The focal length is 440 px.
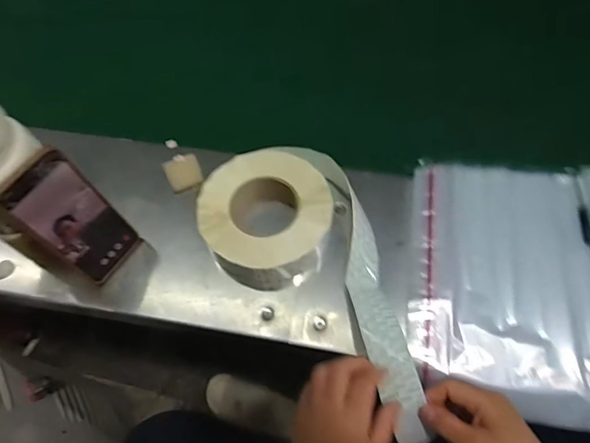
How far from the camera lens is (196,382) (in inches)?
42.76

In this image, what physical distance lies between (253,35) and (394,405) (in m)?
0.634

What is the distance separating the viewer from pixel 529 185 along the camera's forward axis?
1.785ft

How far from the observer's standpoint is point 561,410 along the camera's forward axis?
0.432 m

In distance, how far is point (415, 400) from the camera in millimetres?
394

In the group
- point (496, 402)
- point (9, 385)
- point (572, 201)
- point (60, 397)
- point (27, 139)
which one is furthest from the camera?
point (60, 397)

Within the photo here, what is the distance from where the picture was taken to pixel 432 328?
471 mm

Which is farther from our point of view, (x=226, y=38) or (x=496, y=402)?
(x=226, y=38)

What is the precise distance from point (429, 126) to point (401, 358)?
1.119ft

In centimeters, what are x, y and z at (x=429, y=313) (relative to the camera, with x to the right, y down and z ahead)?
(14.8, 10.2, 48.0)

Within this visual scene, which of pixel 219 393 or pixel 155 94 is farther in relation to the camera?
pixel 219 393

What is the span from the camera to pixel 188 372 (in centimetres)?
109.0

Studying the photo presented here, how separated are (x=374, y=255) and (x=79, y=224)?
1.063 ft

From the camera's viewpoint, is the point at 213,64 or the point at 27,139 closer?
the point at 27,139

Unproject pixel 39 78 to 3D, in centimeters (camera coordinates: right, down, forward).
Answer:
(-43.9, -24.3, 78.0)

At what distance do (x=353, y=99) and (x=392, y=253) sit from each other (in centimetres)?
30.1

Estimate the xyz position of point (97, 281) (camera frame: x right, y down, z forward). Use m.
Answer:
(-0.228, 0.070, 0.506)

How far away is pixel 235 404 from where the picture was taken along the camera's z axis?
103.5 centimetres

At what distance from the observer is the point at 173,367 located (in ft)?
3.598

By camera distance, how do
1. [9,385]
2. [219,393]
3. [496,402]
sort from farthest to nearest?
[219,393], [9,385], [496,402]

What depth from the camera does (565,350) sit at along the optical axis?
0.457m

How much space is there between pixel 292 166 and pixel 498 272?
0.884 ft

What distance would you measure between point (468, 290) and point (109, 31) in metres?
0.723
